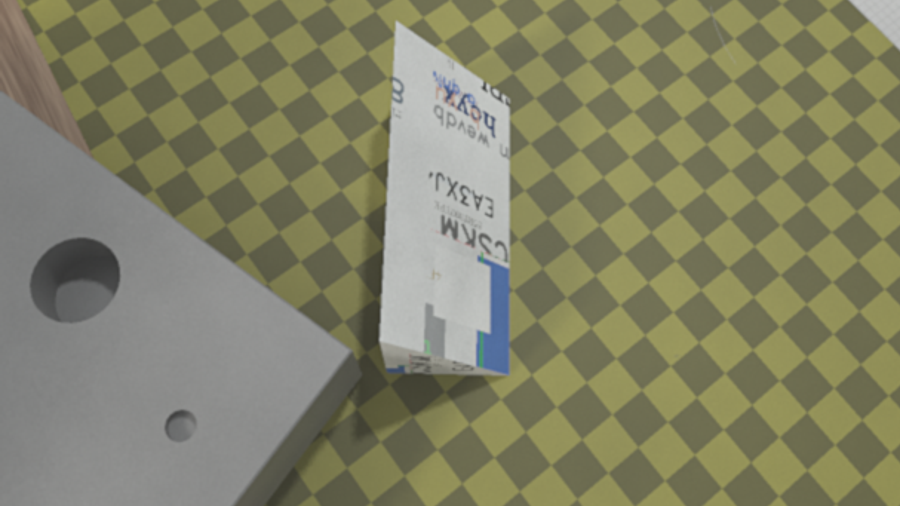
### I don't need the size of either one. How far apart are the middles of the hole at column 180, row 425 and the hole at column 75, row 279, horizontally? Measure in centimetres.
4.5cm

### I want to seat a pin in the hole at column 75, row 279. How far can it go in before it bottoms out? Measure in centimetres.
1.7cm

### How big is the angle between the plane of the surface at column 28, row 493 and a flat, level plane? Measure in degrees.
0 degrees

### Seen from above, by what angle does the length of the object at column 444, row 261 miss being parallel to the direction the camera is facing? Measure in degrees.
3 degrees

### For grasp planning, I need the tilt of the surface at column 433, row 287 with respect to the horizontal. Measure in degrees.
53 degrees

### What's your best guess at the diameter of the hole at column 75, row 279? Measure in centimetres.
2.1cm

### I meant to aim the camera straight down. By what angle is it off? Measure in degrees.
16 degrees

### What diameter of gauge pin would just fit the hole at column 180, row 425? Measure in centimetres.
0.7cm

